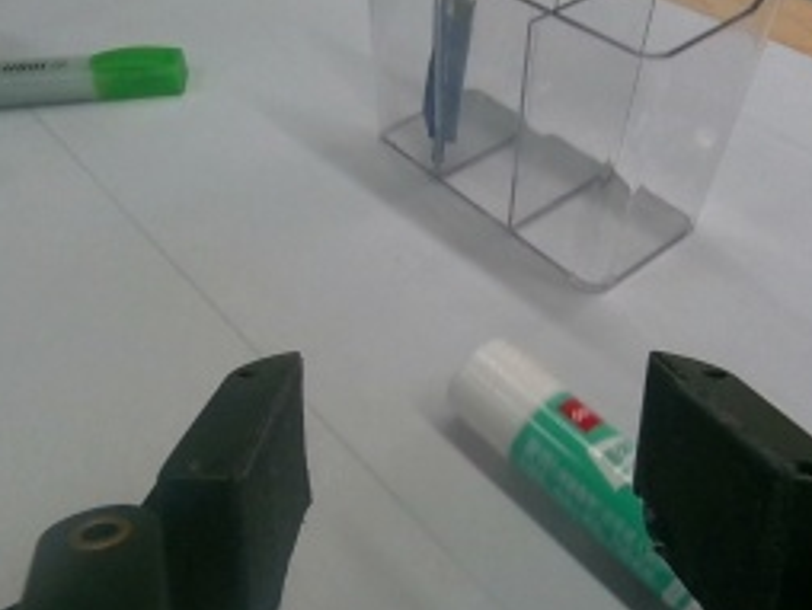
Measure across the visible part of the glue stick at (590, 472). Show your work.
Physical size ≈ 2.4 cm
Opposite edges: (560, 507), (624, 435)
Size in pixels = √((624 − 560)² + (507 − 435)²) = 96 px
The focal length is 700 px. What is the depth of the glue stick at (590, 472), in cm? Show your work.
Distance = focal length × physical size ÷ size in pixels = 700 × 2.4 ÷ 96 = 17.5 cm
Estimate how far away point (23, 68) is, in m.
0.318
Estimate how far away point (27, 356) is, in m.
0.230
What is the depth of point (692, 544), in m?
0.088
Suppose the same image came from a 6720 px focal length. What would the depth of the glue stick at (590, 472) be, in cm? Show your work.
Distance = focal length × physical size ÷ size in pixels = 6720 × 2.4 ÷ 96 = 168.0 cm
